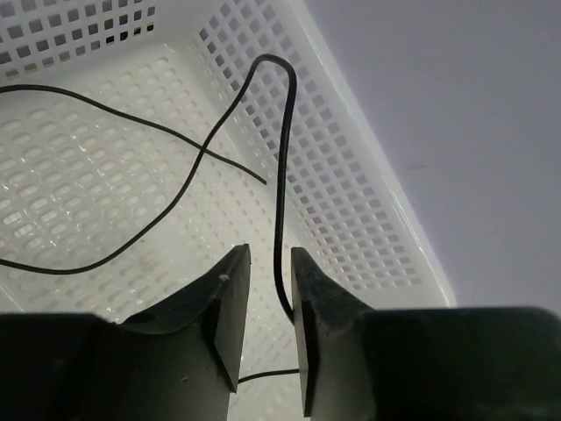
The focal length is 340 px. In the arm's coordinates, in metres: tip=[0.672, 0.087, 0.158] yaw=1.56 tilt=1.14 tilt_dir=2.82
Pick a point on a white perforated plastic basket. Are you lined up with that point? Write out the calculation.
White perforated plastic basket: at (88, 174)
Where the gripper would land if it went straight down: (181, 259)
Offset right in the image ≈ -0.064 m
Offset up in the image ≈ 0.055 m
Image right, in the arm's axes = (cos(yaw), sin(yaw)) = (cos(1.56), sin(1.56)) = (0.011, 1.000)
Image up, in the arm's axes = (-sin(yaw), cos(yaw)) = (-1.000, 0.011)
Move = offset right * image right + offset up * image up = -0.064 * (0.011, 1.000) + 0.055 * (-1.000, 0.011) = (-0.056, -0.063) m
Goal = tip + move = (0.672, 0.087) + (-0.056, -0.063) = (0.616, 0.024) m
Distance to move = sqrt((-0.056)^2 + (-0.063)^2) = 0.084 m
Lined up (within 0.02 m)? 0.084 >= 0.02, so no
